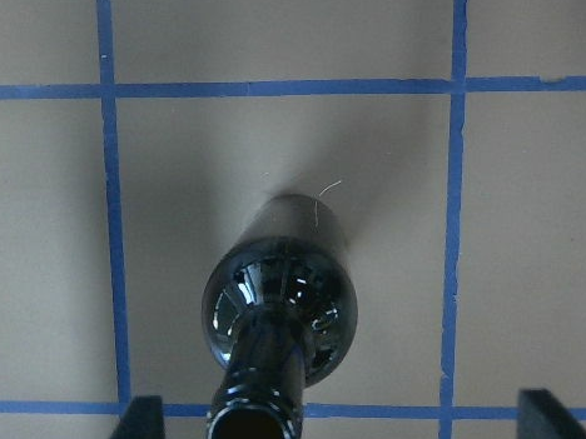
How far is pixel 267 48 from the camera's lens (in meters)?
0.388

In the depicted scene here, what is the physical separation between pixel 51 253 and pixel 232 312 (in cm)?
23.3

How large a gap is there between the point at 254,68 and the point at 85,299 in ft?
0.691

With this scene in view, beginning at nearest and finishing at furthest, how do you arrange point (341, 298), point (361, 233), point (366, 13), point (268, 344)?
point (268, 344) → point (341, 298) → point (366, 13) → point (361, 233)

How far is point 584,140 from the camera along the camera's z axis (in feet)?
1.278

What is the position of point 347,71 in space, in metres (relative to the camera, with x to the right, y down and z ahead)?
(0.037, -0.100, 0.388)

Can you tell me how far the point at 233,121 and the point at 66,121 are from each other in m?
0.118

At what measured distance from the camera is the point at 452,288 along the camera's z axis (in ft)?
1.364

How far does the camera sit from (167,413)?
1.472 feet

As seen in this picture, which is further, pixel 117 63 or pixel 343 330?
pixel 117 63

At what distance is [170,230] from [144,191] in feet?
0.110

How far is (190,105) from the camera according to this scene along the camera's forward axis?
15.71 inches

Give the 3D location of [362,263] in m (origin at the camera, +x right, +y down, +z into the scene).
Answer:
(0.050, 0.031, 0.415)

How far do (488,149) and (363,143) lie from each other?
8.6cm

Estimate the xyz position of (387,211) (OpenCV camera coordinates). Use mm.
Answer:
(66, -5, 407)

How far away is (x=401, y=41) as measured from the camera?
382 mm

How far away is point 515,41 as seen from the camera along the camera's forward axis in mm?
378

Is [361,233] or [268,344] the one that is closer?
[268,344]

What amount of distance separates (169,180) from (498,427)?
0.302 m

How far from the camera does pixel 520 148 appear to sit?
39.3 centimetres

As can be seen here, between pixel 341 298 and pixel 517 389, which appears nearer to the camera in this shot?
pixel 341 298

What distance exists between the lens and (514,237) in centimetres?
40.6

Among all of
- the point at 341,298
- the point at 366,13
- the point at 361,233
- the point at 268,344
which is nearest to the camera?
the point at 268,344
